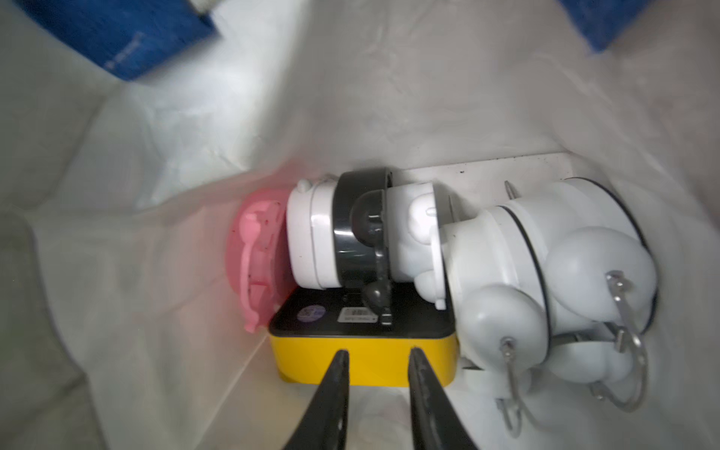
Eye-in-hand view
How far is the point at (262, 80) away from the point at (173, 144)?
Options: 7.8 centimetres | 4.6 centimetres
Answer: 4.6 centimetres
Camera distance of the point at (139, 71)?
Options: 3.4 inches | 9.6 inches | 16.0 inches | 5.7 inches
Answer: 3.4 inches
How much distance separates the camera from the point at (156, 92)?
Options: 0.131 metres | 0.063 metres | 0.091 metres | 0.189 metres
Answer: 0.091 metres
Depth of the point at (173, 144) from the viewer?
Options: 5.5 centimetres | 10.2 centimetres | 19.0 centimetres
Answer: 10.2 centimetres
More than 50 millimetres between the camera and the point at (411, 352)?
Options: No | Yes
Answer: Yes
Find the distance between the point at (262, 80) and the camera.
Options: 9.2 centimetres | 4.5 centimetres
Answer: 9.2 centimetres
